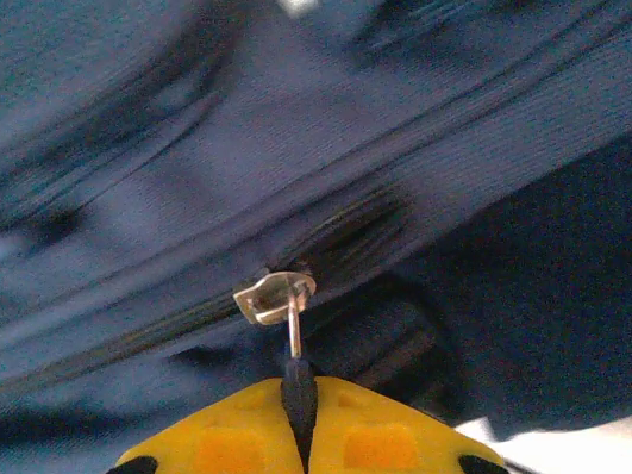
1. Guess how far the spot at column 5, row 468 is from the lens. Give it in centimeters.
About 13.3 cm.
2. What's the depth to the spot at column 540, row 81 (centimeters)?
Its depth is about 9.9 cm.
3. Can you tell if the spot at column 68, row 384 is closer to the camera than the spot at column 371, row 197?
no
